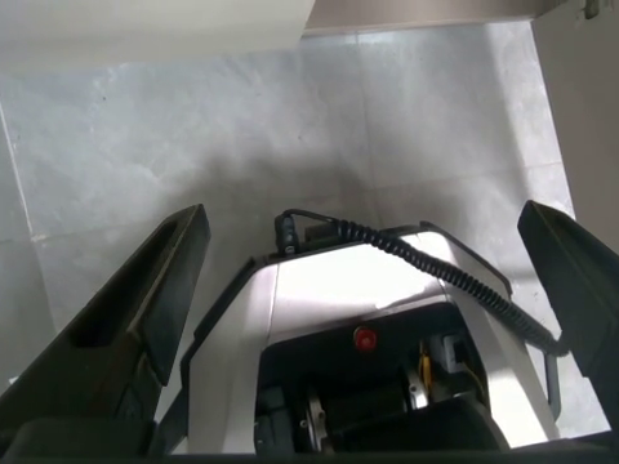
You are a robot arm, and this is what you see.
- Depth to point (52, 43), please. I need it in cm. Roughly is fine. Just the number.
= 47
- What depth would a depth sensor at the camera report for point (308, 93) in cm? Roughly is fine. Just the number.
= 72
- Tell me the distance from the camera to point (463, 375). I need it in cm. Roughly is fine. Just the number.
= 58
- Length of the straight line joining point (92, 257) and point (463, 375) in cm? Roughly is fine. Just the number.
= 60
